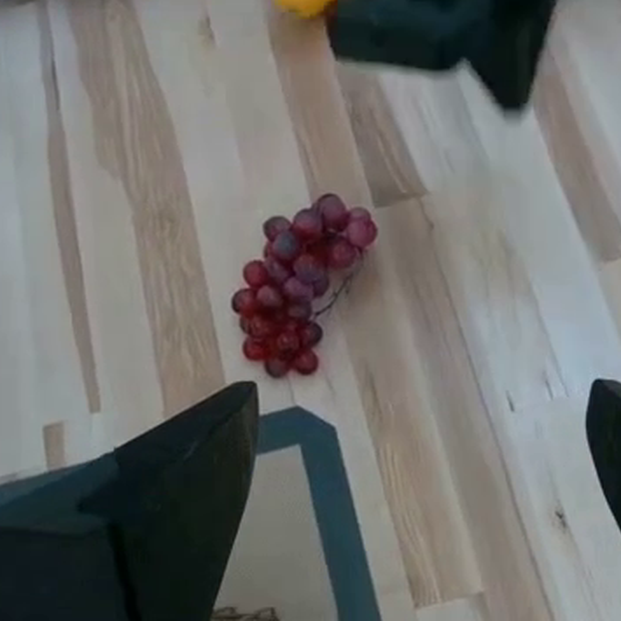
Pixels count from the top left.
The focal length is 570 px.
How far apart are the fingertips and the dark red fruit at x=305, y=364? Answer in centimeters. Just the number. 27.6
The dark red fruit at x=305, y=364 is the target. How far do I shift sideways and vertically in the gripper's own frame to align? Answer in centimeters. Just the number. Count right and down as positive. (-5.5, 11.2)
